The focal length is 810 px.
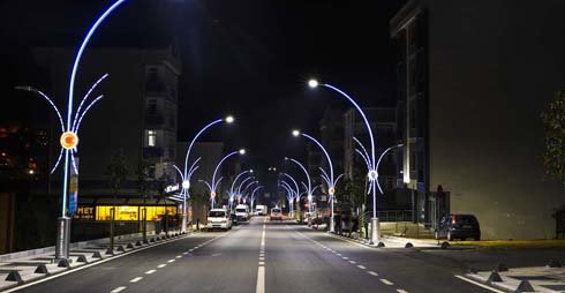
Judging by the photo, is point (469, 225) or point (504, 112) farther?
point (504, 112)

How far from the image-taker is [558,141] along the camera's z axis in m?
16.6

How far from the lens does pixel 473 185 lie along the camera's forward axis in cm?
5761

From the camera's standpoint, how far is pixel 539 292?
17885 millimetres

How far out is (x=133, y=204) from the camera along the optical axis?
72.5 meters

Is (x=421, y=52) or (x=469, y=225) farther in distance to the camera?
(x=421, y=52)

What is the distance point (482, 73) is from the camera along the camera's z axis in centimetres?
5756

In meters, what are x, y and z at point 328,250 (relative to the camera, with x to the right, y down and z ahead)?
(2.13, 4.89, 37.94)

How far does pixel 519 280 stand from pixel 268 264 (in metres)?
8.82

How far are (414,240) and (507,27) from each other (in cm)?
1799

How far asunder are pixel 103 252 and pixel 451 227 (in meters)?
22.6

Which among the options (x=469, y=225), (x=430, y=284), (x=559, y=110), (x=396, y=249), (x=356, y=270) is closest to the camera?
(x=559, y=110)

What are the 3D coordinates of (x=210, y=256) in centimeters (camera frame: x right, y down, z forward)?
(-283, 432, 3182)

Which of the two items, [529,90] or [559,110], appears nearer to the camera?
[559,110]

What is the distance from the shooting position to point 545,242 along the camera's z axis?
1773 inches

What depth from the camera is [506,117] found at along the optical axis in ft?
188

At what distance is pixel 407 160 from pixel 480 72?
466 inches

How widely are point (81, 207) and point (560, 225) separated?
149 feet

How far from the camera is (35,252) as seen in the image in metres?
31.7

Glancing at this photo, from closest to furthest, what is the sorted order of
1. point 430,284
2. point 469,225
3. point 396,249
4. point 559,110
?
point 559,110 < point 430,284 < point 396,249 < point 469,225

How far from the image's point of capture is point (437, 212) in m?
57.9

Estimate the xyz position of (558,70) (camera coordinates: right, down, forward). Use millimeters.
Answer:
(19515, -5337, 57000)

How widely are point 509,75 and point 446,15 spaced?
20.5 ft
